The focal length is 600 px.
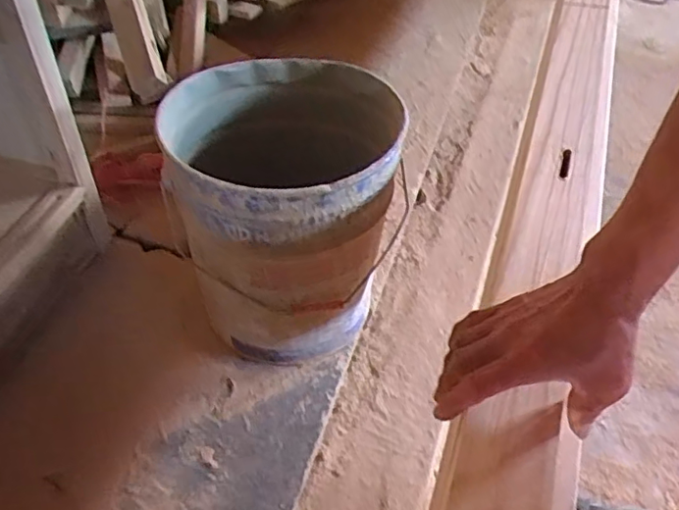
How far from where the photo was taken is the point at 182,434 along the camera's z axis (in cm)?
82.5

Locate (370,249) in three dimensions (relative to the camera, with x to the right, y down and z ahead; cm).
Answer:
(4.1, -0.7, 78.3)

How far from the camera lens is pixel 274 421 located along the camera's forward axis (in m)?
0.849

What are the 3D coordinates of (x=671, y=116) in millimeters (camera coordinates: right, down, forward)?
(215, -90, 386)

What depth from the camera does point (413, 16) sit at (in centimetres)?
154.5

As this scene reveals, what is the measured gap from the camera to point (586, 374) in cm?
42.5

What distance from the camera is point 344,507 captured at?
2.737ft

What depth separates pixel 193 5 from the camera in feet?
4.447

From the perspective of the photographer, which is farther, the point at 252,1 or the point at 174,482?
the point at 252,1

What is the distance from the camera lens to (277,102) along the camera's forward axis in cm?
84.2

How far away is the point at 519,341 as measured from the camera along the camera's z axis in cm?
43.7

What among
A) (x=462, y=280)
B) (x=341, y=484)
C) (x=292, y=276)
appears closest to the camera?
(x=292, y=276)

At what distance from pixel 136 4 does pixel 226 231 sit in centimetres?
81.4

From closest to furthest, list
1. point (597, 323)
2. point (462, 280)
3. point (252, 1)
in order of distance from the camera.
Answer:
point (597, 323), point (462, 280), point (252, 1)

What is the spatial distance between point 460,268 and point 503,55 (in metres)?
0.788

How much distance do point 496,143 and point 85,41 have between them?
914mm

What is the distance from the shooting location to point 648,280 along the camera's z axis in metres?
0.412

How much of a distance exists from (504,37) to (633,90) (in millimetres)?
394

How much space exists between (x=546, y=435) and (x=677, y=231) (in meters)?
0.173

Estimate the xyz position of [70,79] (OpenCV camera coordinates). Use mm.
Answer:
(-566, -368, 1252)

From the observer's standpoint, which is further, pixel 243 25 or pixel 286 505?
pixel 243 25

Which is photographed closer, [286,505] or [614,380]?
[614,380]

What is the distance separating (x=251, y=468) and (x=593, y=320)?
539 mm
